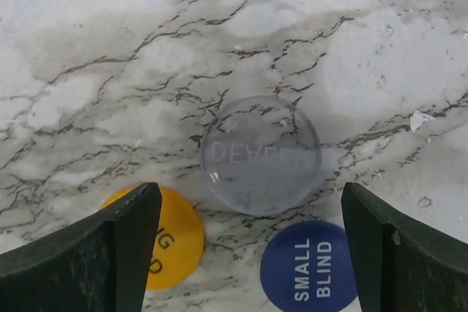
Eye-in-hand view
**Question:** How close are the fingertips to the orange BIG BLIND button, distance-wise (cm)?
**Answer:** Around 4.6 cm

